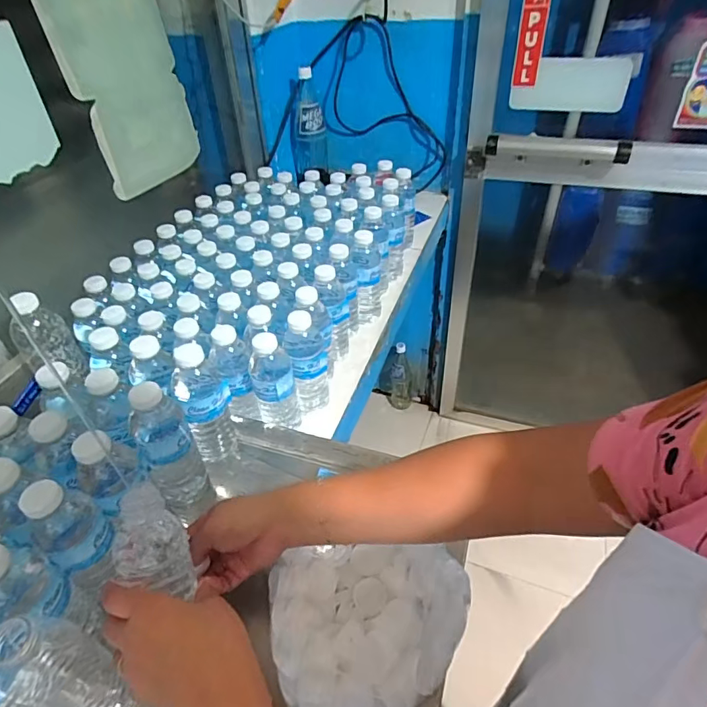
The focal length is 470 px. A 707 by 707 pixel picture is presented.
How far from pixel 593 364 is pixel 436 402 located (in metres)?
0.805

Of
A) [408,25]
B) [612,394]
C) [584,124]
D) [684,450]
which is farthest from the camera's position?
[612,394]

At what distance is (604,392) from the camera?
1990 mm

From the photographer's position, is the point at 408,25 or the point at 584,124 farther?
the point at 584,124

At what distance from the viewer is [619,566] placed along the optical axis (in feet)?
0.913

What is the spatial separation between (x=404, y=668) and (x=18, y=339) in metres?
0.556

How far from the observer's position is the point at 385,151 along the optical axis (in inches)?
50.06

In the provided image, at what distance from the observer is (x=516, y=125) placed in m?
1.134

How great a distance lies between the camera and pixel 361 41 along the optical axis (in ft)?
3.622

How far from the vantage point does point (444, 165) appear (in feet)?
4.111

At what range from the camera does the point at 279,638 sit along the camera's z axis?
1.375 feet

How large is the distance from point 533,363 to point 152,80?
1863 millimetres

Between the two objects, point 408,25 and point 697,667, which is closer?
point 697,667

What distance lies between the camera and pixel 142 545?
1.242 feet

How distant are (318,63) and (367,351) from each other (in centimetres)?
76.0

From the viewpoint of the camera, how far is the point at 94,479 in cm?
44.7

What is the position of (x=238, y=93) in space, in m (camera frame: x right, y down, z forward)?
(-0.269, -0.607, 1.087)

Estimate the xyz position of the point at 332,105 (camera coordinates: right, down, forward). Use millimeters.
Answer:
(-54, -643, 1214)

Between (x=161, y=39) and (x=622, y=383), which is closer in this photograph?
(x=161, y=39)

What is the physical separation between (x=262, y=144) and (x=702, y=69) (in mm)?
939

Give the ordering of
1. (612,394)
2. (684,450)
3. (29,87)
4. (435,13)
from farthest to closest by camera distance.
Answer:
(612,394) > (435,13) > (29,87) > (684,450)

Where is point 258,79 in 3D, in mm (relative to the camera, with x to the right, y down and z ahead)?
(-220, -632, 1074)

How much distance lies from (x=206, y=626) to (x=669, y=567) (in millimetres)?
289
